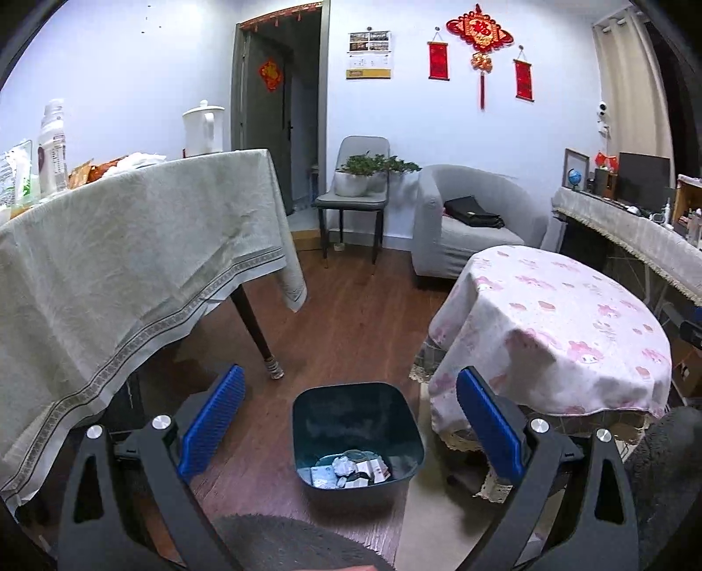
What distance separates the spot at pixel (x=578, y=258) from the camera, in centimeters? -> 133.4 centimeters
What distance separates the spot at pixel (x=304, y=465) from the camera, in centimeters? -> 52.4 centimeters
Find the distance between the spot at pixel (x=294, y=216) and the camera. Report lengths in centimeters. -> 288.0 centimeters
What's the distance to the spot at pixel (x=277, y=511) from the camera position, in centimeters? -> 47.9 centimeters
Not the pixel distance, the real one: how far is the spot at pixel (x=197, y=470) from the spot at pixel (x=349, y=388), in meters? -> 0.484 meters
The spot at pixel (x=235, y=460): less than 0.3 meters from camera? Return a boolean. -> false
